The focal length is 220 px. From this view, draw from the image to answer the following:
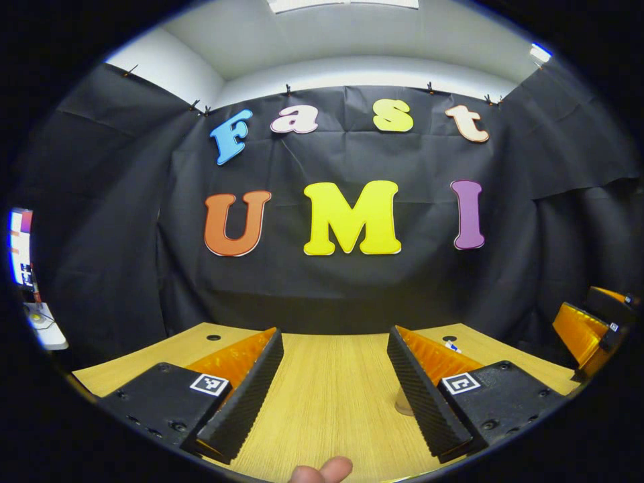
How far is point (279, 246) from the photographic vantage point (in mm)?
518

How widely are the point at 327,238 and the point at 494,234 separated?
0.444 m

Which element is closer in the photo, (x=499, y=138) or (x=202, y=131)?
(x=499, y=138)

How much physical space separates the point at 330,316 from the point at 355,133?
54.9cm

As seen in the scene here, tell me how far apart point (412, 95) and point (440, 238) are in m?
0.518

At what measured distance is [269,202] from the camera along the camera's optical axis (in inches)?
21.00

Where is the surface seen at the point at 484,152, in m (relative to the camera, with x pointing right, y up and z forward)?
(0.437, 0.283, 0.413)

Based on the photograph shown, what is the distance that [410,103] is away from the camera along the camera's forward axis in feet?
1.592

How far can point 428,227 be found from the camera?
0.466m

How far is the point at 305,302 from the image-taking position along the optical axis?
1.622 feet

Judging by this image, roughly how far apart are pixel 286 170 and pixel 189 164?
0.342 metres

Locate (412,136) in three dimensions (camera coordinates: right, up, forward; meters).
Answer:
(0.236, 0.322, 0.473)

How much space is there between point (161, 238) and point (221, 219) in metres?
0.227

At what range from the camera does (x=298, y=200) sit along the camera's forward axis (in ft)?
1.722

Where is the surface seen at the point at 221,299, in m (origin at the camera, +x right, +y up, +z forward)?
(-0.273, -0.175, 0.515)

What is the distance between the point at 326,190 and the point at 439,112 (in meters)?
0.442

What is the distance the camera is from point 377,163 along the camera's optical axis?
0.491 meters

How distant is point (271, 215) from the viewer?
52.9 centimetres

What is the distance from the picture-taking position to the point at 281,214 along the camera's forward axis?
1.730 feet
